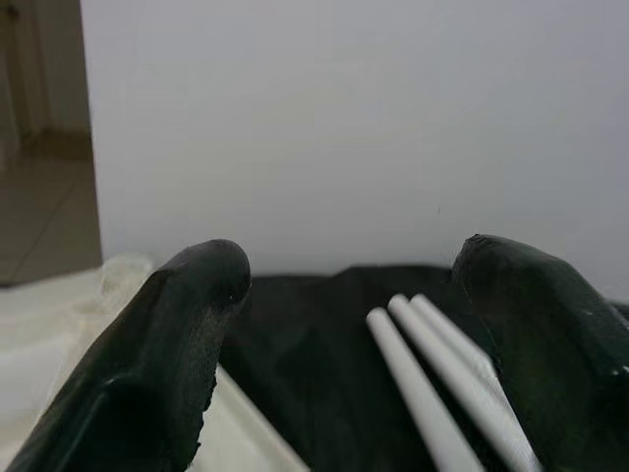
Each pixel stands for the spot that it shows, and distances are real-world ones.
The distance from the point at column 310, row 424 to the point at column 361, row 100 is 40.6 cm.
The camera's distance to the point at column 589, row 435 comes out to 6.0 cm.
Between the point at column 574, row 432 and the point at column 310, row 424, the lens is nearest to the point at column 574, row 432.
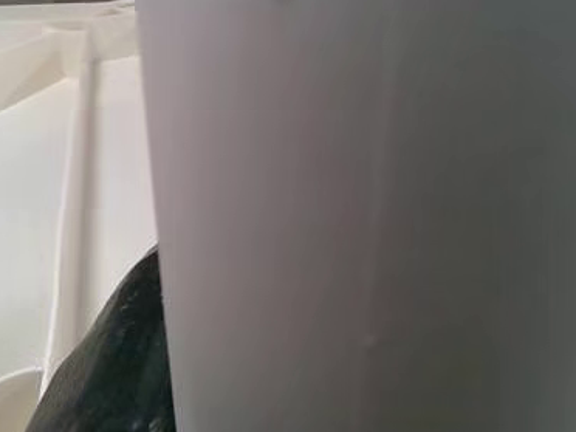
The distance from the point at column 539, row 168 to the point at column 104, row 321 is 4.7 cm.
The camera's distance to the point at column 143, row 347 comes out to 6.3 cm.
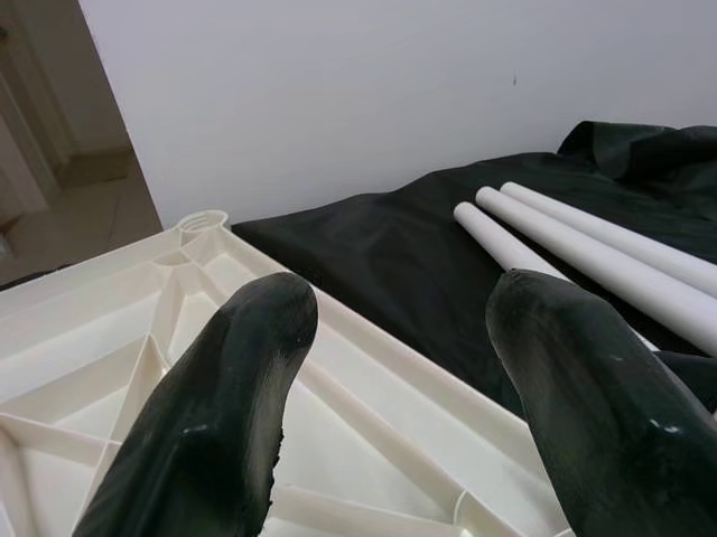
The distance from the point at column 304, row 232 to the point at column 461, row 241 is 17.6 cm.
The camera's distance to the point at column 653, row 290 comes out to 33.6 cm.
